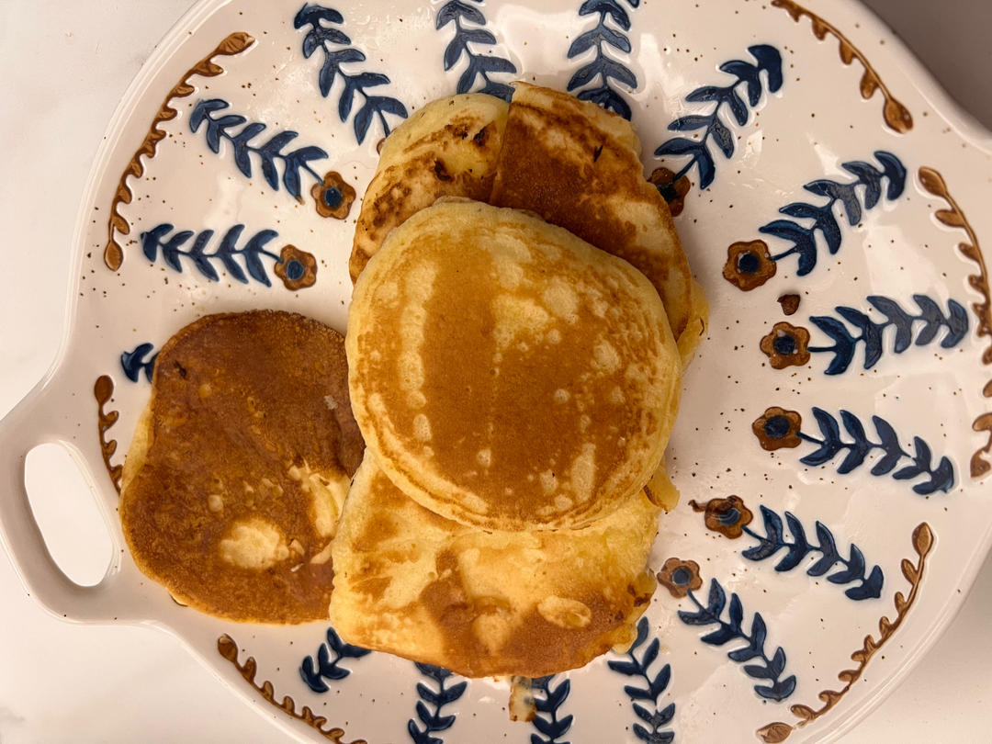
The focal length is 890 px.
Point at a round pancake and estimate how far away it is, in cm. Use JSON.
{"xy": [509, 370], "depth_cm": 25.4}
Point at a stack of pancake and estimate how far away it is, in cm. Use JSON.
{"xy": [509, 385], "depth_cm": 25.5}
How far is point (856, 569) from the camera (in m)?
0.298
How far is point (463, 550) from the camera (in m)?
0.286
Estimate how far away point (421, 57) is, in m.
0.288
